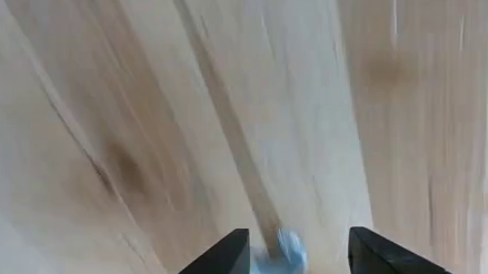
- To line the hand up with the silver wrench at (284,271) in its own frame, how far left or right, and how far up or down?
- 0.4 cm left / 3.1 cm down.
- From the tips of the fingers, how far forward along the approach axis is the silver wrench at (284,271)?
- 3.0 cm forward.
